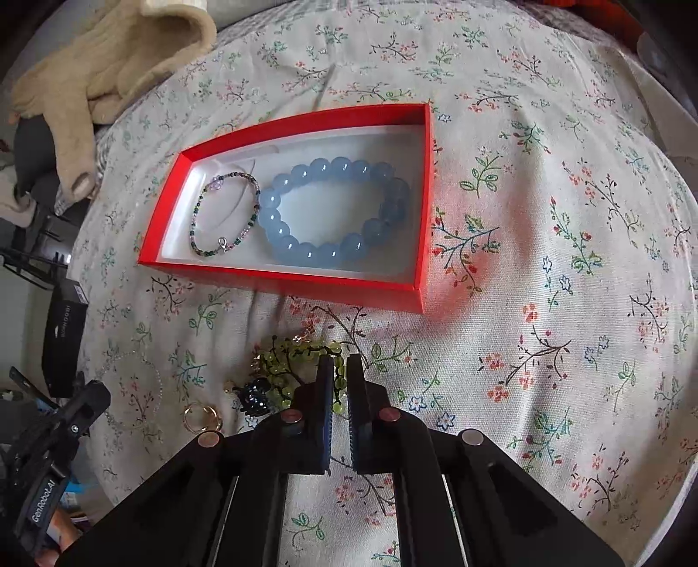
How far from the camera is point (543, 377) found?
0.109 meters

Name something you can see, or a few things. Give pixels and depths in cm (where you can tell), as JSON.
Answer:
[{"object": "green bead bracelet", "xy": [297, 358]}, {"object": "clear bead bracelet", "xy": [131, 384]}, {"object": "black box", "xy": [66, 332]}, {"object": "red box", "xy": [288, 279], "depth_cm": 10.1}, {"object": "thin multicolour bead bracelet", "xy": [225, 214]}, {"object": "pale blue bead bracelet", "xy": [332, 210]}]

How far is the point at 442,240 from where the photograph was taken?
5.61 inches

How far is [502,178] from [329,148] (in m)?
0.110

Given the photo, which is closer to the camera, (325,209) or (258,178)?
(325,209)

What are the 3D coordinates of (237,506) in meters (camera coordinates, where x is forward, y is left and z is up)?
(0.043, 0.023, -0.047)

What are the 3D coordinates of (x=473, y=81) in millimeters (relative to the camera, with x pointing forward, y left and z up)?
(170, -126, 203)

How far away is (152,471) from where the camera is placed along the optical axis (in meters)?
0.159

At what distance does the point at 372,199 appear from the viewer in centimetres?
11.4

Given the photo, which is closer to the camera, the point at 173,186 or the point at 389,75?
the point at 173,186

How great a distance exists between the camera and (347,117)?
0.118 m

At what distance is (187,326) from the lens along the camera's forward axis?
0.185 meters

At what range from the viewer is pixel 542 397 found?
106 mm

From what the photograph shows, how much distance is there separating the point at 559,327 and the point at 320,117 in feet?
0.569

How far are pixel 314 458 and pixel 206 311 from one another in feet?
0.502

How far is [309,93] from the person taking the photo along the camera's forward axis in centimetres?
21.5

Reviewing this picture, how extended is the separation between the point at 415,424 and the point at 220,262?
12.9 centimetres

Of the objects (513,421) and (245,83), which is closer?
(513,421)
